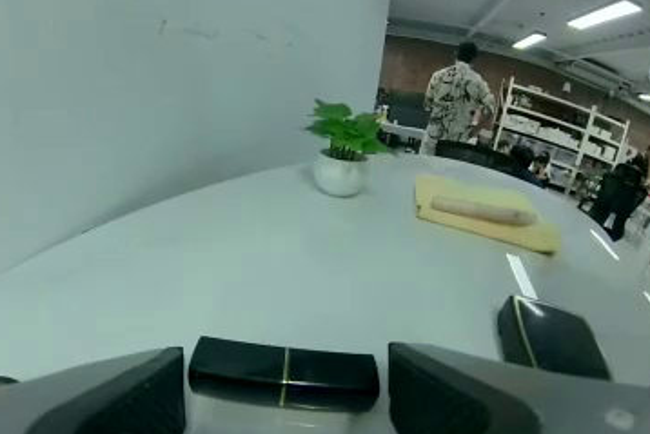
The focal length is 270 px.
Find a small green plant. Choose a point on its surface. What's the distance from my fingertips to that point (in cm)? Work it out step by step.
Where the fingertips would meet: pixel (311, 345), depth ≈ 11.0 cm
Small green plant: pixel (354, 137), depth ≈ 25.6 cm
Ahead = object depth - fingertip depth = 25.6 - 11.0 = 14.6 cm
Right of the fingertips ≈ 5.2 cm
Down from the fingertips ≈ -13.4 cm
Total distance = √(ahead² + right² + down²) = √(14.6² + 5.2² + (-13.4)²) = 20.5 cm
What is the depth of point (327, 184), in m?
0.286
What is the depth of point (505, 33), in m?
3.299
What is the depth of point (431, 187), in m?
0.350
